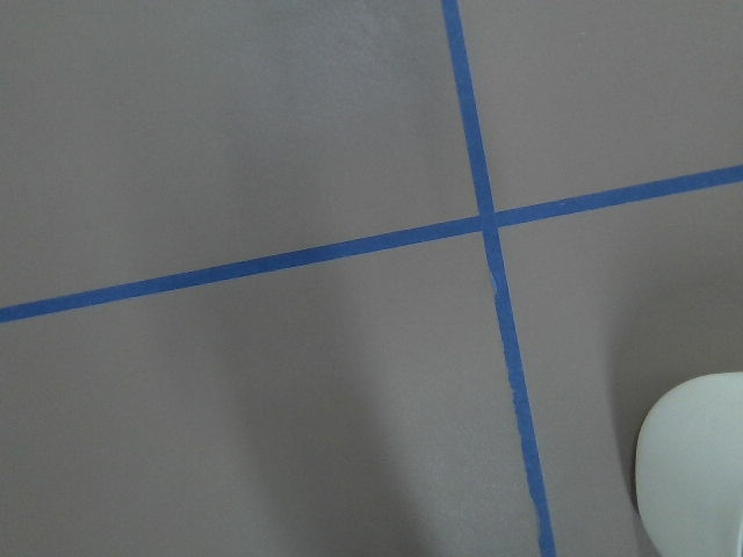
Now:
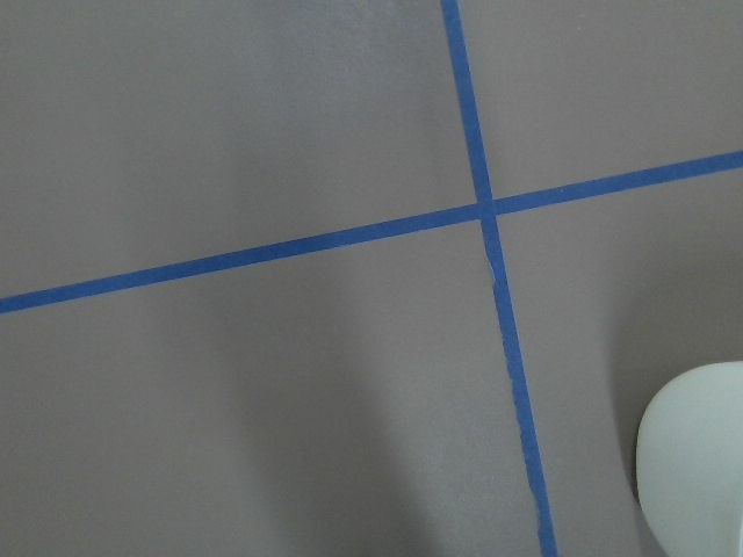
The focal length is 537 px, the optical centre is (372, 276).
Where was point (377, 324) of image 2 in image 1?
[381, 334]
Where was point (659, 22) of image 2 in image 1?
[658, 40]
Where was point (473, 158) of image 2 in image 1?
[475, 171]
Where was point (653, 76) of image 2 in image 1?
[651, 92]
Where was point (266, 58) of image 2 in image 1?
[272, 72]
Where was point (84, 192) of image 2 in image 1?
[91, 201]
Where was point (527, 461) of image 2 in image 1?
[528, 470]
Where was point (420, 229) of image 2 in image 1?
[423, 240]
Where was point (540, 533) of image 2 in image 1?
[541, 541]
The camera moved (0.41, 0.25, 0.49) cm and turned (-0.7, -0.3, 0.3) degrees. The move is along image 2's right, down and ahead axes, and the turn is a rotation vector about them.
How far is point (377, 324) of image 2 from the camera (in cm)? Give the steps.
Same point in image 1: (381, 334)
Lens distortion: small
With the camera's turn undone = (381, 334) rotated by (0.7, 0.3, -0.3) degrees = (384, 327)
Shift in x = 384 - 377 = 7 px, too small to triangulate
Depth ≈ 34.1 cm
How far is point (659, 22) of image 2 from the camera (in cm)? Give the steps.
Same point in image 1: (658, 40)
Lens distortion: small
With the camera's turn undone = (658, 40) rotated by (0.7, 0.3, -0.3) degrees = (662, 30)
Shift in y = 30 - 22 = 8 px, too small to triangulate
Depth ≈ 32.1 cm
